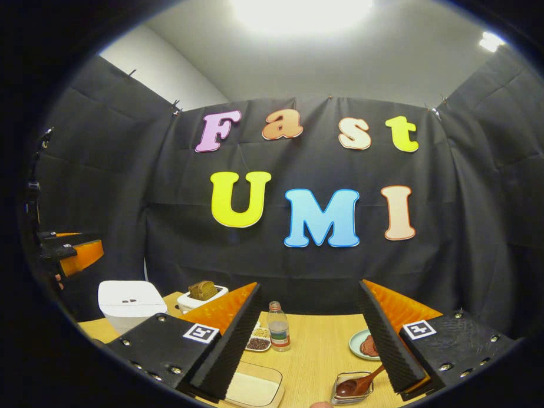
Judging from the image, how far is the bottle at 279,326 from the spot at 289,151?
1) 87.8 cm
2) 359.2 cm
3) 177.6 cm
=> 1
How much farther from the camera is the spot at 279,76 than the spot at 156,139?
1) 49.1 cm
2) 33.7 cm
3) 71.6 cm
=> 3
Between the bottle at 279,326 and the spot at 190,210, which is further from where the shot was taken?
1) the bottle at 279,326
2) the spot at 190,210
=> 2
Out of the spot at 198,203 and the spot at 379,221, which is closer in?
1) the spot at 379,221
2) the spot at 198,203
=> 1
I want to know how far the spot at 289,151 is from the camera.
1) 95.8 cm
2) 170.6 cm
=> 1
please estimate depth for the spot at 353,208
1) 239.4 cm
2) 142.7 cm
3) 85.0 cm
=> 3
